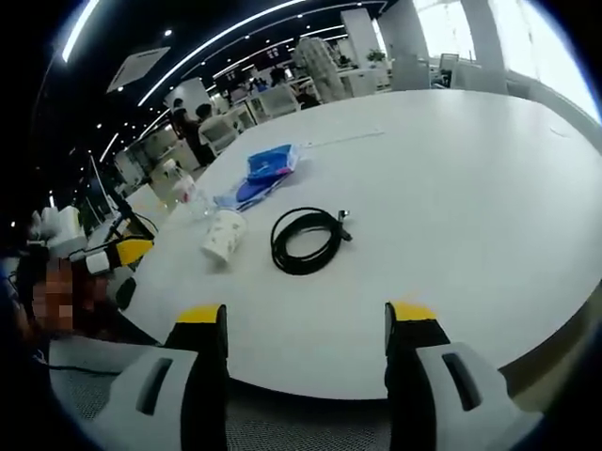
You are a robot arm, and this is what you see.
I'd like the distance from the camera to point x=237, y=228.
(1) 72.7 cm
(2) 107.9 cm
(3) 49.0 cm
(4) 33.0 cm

(4) 33.0 cm

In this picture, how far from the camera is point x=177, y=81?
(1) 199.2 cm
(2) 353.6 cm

(2) 353.6 cm

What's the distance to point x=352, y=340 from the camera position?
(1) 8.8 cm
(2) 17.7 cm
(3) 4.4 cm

(2) 17.7 cm

